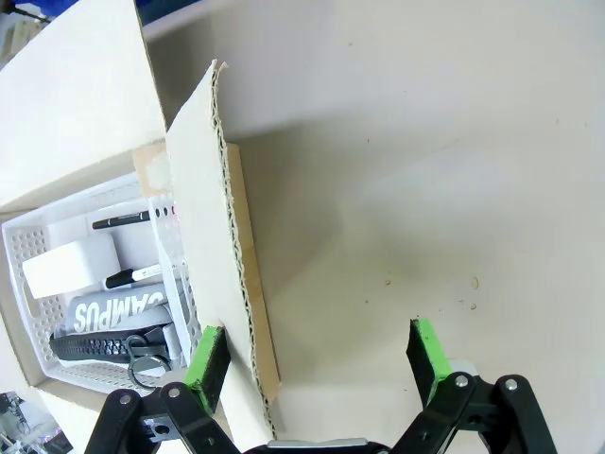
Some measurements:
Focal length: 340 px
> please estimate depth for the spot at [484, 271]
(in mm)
266 mm
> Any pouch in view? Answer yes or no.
yes
